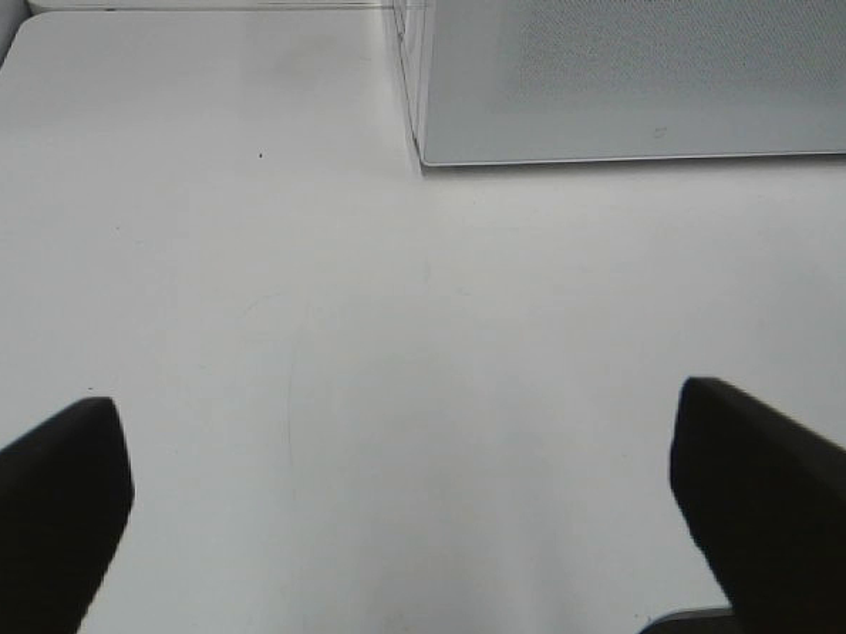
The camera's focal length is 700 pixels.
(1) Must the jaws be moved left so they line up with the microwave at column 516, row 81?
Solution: no
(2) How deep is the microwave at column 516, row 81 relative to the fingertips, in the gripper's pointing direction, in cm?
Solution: 42.5 centimeters along the approach axis.
